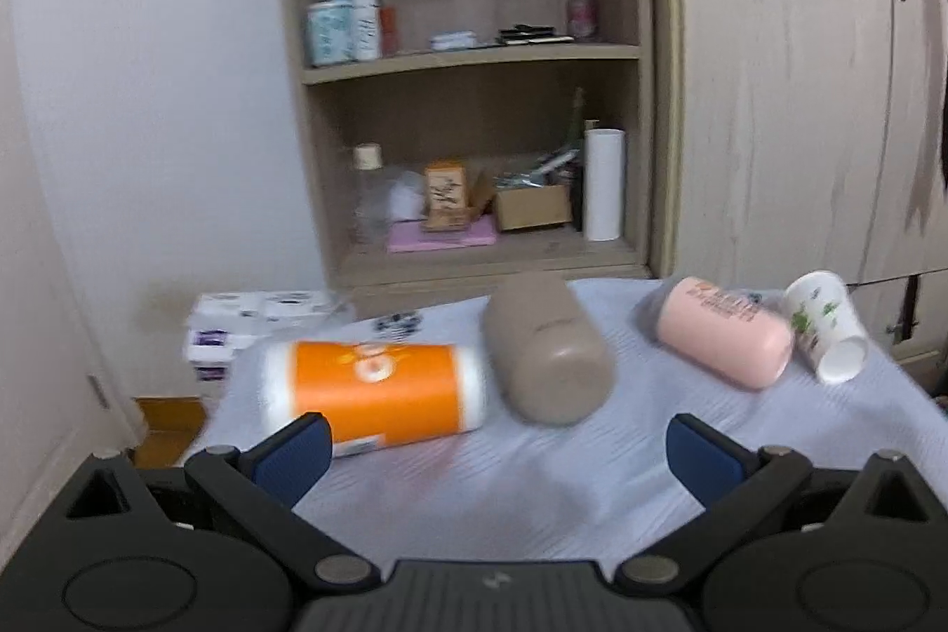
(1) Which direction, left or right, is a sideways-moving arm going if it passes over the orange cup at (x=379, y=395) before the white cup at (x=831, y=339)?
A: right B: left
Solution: A: right
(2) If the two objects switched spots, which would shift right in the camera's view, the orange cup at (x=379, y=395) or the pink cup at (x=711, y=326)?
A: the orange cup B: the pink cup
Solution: A: the orange cup
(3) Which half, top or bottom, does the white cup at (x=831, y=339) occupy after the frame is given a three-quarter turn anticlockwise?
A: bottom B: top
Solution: A: bottom
